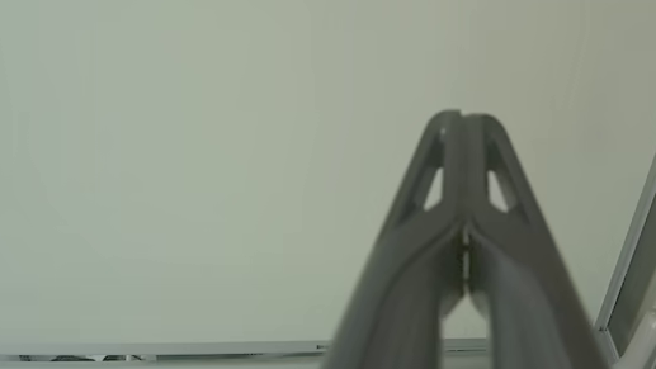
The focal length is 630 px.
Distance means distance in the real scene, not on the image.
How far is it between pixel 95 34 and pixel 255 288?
1.292ft

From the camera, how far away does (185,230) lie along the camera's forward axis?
0.828 meters

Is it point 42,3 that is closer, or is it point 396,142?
point 42,3

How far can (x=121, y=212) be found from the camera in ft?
2.657

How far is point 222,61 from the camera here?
2.245 feet

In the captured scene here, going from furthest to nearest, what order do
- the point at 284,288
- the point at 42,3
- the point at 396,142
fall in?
the point at 284,288 > the point at 396,142 > the point at 42,3

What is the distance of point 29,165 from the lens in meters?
0.768

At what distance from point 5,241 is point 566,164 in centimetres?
69.2

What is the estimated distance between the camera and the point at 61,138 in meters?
0.743

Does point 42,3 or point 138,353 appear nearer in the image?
point 42,3

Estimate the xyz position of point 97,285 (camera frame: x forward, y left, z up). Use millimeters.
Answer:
(889, 288, -124)

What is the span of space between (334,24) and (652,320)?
21.18 inches

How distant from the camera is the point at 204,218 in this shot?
0.818 metres

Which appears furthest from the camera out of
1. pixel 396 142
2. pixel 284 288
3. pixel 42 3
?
pixel 284 288

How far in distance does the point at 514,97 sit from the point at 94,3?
45.9 centimetres

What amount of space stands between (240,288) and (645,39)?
1.990ft

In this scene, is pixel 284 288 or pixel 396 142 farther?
pixel 284 288

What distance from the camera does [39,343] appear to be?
37.73 inches

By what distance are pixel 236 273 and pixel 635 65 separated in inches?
22.42

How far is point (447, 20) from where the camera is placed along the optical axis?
0.648m

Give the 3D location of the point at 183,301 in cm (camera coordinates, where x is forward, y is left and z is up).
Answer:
(90.5, 18.5, -15.0)

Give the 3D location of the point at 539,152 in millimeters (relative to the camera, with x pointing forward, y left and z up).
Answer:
(752, -263, 36)

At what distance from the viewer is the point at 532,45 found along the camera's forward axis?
660 mm
